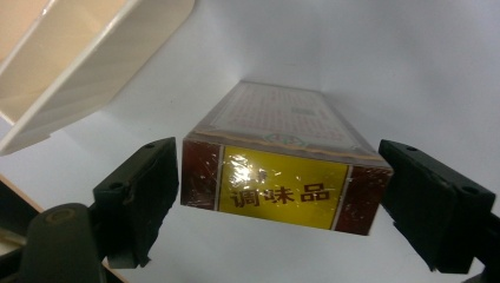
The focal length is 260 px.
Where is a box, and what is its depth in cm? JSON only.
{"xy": [282, 165], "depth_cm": 7.3}
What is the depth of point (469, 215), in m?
0.06
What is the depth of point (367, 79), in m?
0.18
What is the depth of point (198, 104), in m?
0.19
